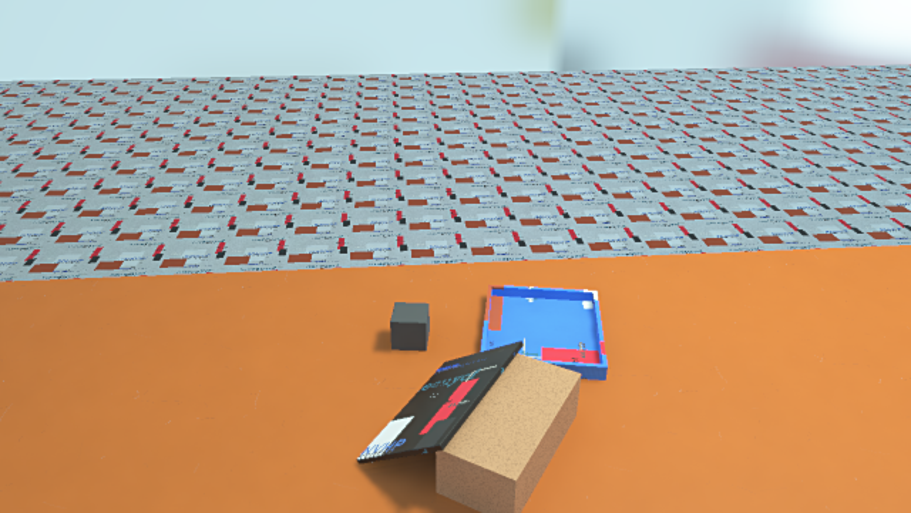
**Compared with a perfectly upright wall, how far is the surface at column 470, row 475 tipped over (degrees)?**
0 degrees

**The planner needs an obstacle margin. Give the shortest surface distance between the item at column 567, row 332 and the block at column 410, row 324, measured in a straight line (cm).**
5.4 cm

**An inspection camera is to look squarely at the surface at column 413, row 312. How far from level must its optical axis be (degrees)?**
90 degrees

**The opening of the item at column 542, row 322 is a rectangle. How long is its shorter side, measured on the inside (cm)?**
11.1 cm

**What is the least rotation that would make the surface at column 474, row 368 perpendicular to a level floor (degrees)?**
56 degrees

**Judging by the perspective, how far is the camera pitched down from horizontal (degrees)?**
29 degrees

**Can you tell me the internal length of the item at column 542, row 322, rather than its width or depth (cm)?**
12.6 cm

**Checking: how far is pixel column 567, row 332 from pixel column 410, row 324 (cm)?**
16.3 cm

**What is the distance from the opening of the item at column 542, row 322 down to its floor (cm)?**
1.2 cm

